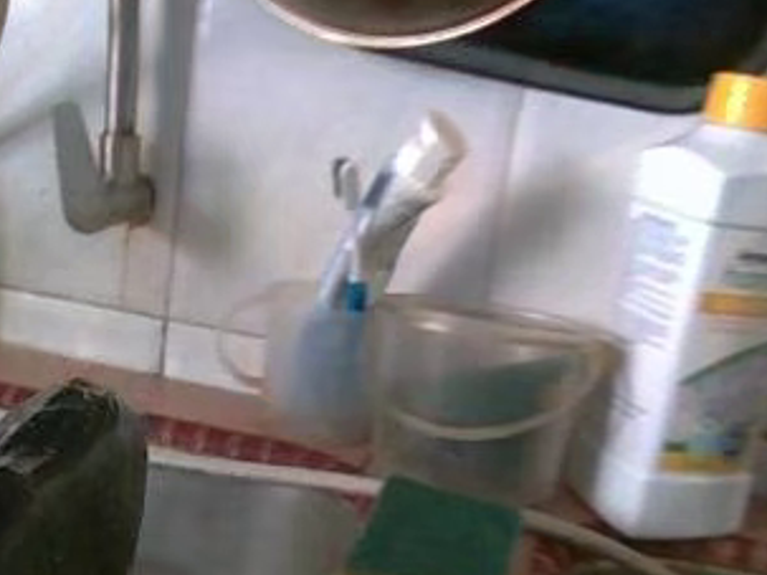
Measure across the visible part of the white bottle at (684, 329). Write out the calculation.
Physical size ≈ 22.8 cm
Edges: (628, 535), (754, 76)
Apparent size = √((754 - 628)² + (535 - 76)²) = 476 px
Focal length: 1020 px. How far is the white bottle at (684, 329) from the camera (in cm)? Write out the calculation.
Distance = focal length × physical size / apparent size = 1020 × 22.8 / 476 = 48.9 cm
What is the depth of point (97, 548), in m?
0.09
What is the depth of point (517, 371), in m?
0.49
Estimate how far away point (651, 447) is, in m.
0.50
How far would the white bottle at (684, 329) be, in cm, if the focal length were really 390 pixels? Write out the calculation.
Distance = focal length × physical size / apparent size = 390 × 22.8 / 476 = 18.7 cm
